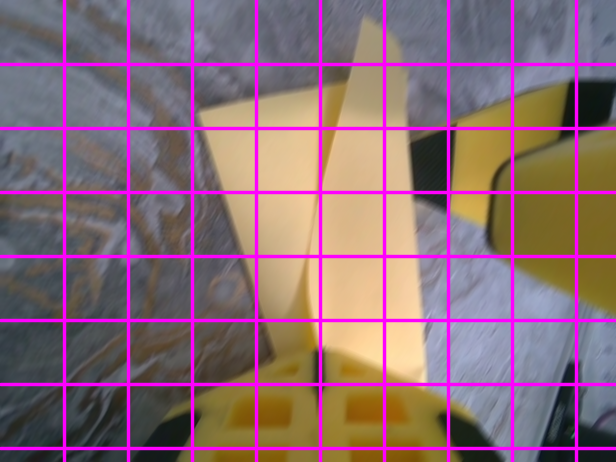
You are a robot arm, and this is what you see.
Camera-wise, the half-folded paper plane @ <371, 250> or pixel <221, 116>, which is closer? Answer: pixel <221, 116>
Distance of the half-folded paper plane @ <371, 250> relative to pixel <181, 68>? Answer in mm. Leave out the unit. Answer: 69
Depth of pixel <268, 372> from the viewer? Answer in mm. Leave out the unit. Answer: 78
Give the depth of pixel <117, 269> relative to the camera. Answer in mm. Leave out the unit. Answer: 65
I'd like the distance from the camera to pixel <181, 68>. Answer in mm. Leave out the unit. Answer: 72
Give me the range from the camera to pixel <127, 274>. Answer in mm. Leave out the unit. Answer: 66
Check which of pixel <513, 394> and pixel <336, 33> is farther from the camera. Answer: pixel <513, 394>
